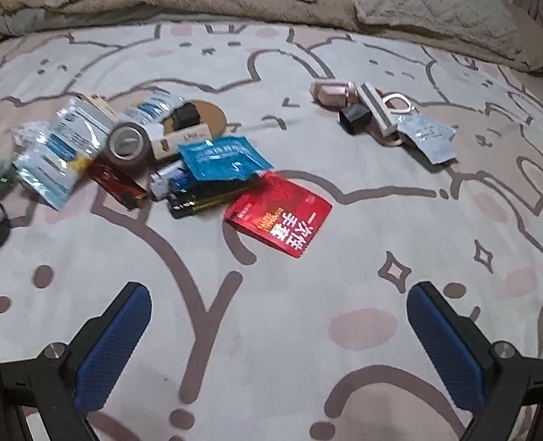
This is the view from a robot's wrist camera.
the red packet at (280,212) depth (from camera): 9 inches.
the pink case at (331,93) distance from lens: 13 inches.
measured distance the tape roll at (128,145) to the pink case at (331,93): 9 inches.
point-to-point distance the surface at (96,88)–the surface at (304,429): 18 inches.
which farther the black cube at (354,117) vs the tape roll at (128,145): The black cube.
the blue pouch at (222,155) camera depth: 10 inches.
